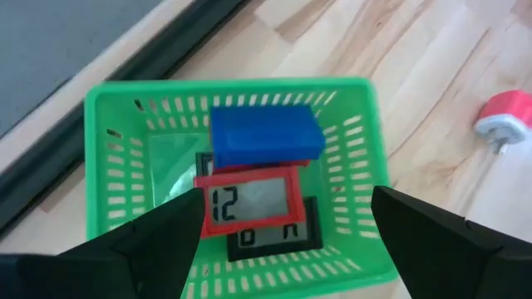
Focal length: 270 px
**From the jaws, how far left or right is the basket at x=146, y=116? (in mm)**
Left: 82 mm.

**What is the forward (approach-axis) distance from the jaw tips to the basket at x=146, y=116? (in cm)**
6.0 cm.

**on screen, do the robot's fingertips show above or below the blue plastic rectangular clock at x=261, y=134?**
Below.

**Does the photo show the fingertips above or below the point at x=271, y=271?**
Above.

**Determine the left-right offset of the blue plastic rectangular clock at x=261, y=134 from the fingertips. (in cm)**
Left: 1.4 cm.

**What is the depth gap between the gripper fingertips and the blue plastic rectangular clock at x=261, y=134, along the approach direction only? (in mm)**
46 mm.

